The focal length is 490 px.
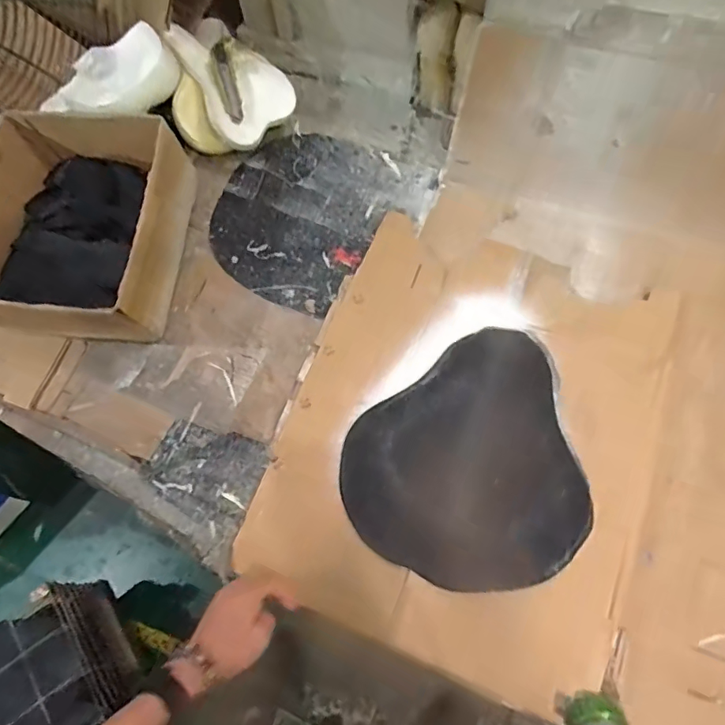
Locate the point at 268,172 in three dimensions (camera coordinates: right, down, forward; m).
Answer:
(-0.174, -0.351, 0.908)

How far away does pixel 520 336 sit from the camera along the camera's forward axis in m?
0.741

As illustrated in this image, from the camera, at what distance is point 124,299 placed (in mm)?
682

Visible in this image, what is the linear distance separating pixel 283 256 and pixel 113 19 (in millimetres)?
855

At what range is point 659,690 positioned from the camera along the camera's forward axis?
55.3cm

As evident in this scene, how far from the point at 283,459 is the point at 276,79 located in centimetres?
67.0

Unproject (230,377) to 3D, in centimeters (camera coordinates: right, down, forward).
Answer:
(-20.6, 2.3, 76.5)

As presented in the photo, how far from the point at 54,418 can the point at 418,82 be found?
0.863m

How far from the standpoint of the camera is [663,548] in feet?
2.002

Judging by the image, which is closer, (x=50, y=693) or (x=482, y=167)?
(x=482, y=167)

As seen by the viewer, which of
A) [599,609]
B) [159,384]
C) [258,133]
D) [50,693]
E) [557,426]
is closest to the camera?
[599,609]

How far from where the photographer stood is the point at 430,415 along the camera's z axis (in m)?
0.702

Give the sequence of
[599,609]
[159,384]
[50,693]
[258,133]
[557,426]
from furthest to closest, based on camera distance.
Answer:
1. [50,693]
2. [258,133]
3. [159,384]
4. [557,426]
5. [599,609]

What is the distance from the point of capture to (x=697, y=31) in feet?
2.161

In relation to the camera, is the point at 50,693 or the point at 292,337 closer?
the point at 292,337

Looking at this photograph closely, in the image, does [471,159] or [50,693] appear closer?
[471,159]

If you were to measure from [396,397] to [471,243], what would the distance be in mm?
296

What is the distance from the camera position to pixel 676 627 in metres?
0.582

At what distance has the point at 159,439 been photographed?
2.435ft

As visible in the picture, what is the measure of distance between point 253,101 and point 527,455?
753 mm

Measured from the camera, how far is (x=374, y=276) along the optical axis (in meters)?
0.808

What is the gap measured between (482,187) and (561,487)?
1.695 feet

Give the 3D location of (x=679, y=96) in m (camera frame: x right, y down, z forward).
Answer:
(0.456, -0.382, 0.708)
